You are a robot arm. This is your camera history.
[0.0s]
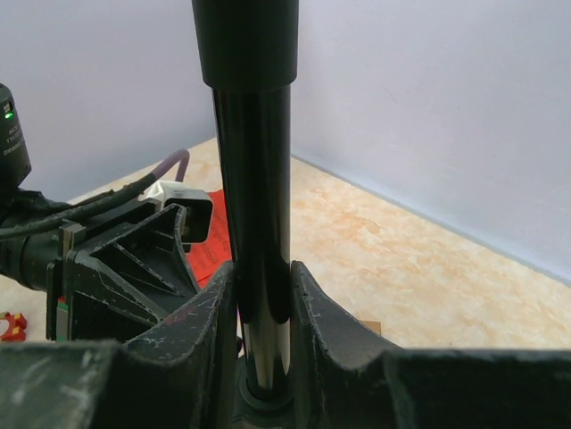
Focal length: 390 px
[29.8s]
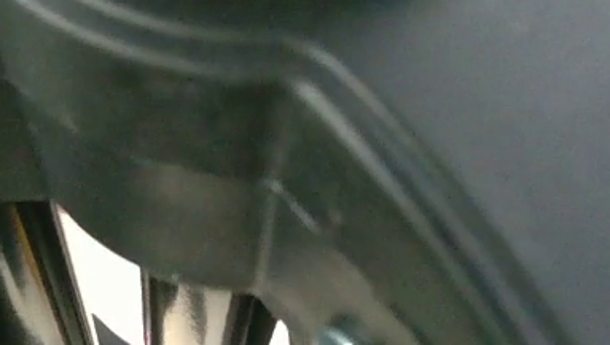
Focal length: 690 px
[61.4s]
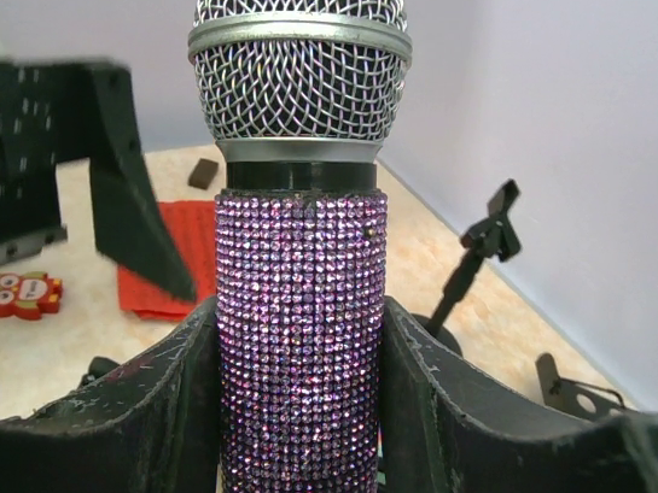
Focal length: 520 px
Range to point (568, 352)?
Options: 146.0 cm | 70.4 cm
70.4 cm
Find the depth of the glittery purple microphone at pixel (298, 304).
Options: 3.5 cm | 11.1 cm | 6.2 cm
11.1 cm
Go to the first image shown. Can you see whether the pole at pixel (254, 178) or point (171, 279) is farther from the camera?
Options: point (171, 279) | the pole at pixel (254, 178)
point (171, 279)
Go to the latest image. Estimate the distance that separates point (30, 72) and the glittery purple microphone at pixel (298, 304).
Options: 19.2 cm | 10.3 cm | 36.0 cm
19.2 cm
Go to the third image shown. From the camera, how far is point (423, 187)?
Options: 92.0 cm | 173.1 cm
92.0 cm
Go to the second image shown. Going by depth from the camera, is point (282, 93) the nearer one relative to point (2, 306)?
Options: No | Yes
Yes
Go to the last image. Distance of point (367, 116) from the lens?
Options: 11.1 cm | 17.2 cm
11.1 cm
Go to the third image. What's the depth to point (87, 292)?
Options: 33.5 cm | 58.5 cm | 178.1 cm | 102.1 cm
58.5 cm
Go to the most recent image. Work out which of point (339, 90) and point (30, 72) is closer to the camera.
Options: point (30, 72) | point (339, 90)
point (339, 90)
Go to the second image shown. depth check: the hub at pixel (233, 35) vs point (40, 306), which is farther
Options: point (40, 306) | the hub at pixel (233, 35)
point (40, 306)
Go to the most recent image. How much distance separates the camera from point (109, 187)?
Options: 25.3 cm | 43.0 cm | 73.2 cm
25.3 cm
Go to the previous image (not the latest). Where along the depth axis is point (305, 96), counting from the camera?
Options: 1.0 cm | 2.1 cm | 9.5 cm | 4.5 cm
4.5 cm
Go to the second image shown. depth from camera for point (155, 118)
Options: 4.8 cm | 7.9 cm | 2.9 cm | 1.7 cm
4.8 cm
